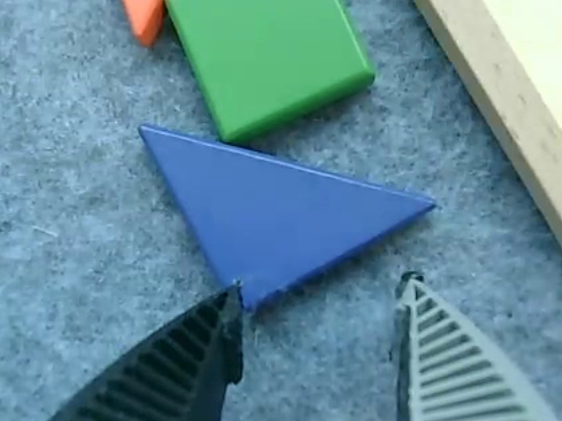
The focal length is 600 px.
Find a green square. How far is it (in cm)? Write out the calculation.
Pixel: (270, 36)
Endpoints: (193, 74), (343, 5)
Apparent size = √((343 − 193)² + (74 − 5)²) = 165 px
True size ≈ 3.4 cm
Depth = focal length × true size ÷ apparent size = 600 × 3.4 ÷ 165 = 12.4 cm
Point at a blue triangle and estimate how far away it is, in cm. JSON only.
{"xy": [276, 219], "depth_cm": 12.4}
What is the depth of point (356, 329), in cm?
12.9
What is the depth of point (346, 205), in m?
0.123
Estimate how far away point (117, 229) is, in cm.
13.5
